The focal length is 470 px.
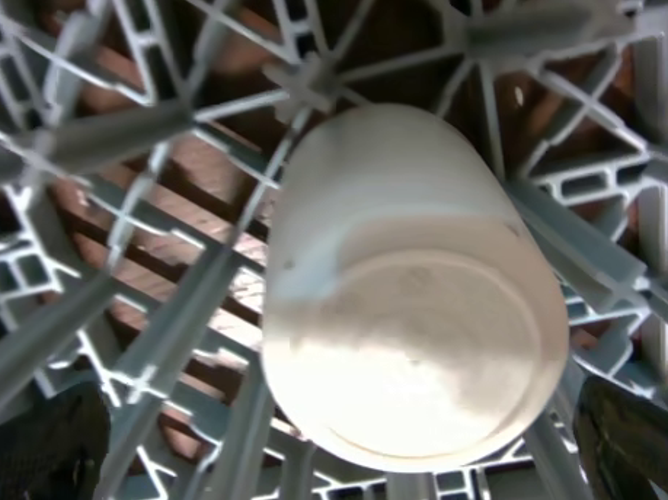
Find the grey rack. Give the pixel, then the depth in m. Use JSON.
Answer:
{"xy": [3, 163], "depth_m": 0.093}

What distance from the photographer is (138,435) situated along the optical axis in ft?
0.61

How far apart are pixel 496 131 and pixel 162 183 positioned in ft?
0.41

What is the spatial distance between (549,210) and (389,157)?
0.05m

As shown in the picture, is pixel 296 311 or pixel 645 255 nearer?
pixel 296 311

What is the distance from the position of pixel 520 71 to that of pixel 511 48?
0.05 m

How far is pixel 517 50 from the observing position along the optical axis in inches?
4.40

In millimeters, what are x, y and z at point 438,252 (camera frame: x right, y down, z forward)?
(17, 0, 78)

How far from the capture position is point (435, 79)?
0.16 metres

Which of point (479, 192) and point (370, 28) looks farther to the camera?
point (370, 28)

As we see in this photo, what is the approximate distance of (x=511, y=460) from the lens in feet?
0.71

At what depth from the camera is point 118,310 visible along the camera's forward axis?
0.682 ft

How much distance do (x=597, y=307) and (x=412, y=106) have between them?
0.09 metres

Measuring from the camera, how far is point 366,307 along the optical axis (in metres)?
0.08

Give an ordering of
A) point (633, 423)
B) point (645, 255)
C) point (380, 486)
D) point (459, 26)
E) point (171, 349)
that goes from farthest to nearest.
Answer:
1. point (380, 486)
2. point (645, 255)
3. point (459, 26)
4. point (171, 349)
5. point (633, 423)

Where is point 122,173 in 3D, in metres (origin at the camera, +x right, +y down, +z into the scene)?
(-0.080, -0.029, 0.178)

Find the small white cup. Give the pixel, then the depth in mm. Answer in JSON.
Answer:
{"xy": [409, 281], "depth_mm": 79}

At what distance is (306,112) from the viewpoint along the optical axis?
0.16m

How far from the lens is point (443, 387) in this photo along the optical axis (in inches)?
3.31
